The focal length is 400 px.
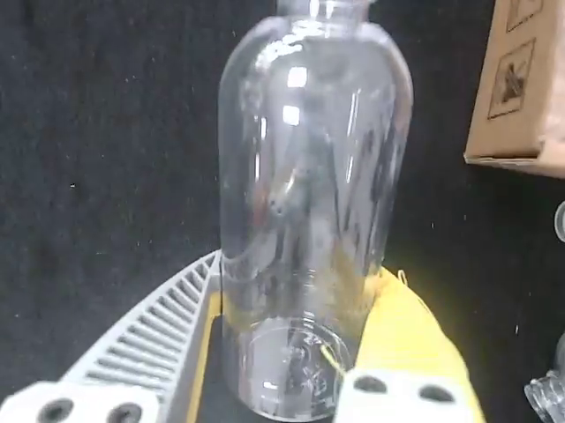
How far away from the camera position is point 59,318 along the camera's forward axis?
18.1cm

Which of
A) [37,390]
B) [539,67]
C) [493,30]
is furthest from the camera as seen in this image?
[493,30]

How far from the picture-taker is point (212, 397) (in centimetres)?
18.1

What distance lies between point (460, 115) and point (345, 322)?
112 mm

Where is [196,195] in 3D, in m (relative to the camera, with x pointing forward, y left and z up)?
(0.176, 0.033, 0.005)

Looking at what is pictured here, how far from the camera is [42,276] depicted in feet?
0.591

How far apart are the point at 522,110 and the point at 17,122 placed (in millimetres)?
199

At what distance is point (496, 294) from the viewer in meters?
0.174

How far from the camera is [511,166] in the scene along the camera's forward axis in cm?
14.3

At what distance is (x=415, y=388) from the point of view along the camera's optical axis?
0.075 m

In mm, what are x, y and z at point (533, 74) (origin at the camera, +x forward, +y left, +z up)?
(129, -84, 42)

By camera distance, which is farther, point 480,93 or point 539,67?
point 480,93

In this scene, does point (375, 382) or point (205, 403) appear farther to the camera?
point (205, 403)

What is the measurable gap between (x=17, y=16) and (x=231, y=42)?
95 millimetres

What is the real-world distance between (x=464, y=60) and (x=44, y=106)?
18.1cm

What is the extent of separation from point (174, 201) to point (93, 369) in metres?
0.101

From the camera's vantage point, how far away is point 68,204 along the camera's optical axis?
0.178m

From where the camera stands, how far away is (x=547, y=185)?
171 mm

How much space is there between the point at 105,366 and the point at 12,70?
0.153 m

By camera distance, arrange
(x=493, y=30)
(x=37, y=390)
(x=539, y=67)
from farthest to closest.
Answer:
1. (x=493, y=30)
2. (x=539, y=67)
3. (x=37, y=390)

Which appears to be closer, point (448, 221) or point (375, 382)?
point (375, 382)

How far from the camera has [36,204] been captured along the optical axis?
17.8cm

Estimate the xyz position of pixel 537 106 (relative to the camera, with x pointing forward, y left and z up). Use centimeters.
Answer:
(12.4, -8.2, 3.1)
